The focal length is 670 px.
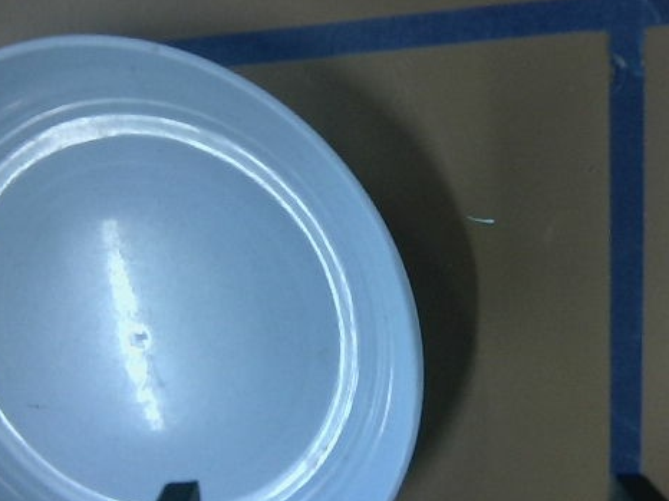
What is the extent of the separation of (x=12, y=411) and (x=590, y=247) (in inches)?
8.41

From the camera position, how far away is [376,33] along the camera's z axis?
20.3cm

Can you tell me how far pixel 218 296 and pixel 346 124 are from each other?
0.236 ft

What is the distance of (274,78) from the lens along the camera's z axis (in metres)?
0.212

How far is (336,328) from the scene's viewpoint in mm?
220

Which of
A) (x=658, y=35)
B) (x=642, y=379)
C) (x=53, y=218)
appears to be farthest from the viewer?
(x=53, y=218)

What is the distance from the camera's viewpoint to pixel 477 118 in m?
0.202

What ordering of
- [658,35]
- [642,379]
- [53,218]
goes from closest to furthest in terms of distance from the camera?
[658,35], [642,379], [53,218]

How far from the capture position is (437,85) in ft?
0.665

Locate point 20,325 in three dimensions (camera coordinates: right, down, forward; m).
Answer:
(-0.113, 0.027, 0.243)

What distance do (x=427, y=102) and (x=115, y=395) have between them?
150 millimetres

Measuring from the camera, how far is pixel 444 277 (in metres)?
0.215

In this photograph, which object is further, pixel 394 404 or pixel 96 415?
pixel 96 415

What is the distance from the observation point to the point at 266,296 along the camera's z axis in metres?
0.223

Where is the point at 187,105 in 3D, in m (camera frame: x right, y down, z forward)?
(-0.045, -0.044, 0.204)

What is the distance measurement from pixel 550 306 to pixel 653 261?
1.32 inches

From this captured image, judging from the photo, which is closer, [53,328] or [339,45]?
[339,45]

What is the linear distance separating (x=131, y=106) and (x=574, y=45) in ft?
0.444

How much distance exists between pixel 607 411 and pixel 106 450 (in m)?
0.177

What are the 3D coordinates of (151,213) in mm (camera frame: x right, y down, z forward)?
(-61, -12, 225)

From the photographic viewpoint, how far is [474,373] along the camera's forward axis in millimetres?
220

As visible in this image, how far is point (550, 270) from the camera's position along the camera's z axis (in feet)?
0.683

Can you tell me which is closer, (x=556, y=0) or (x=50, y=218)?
(x=556, y=0)
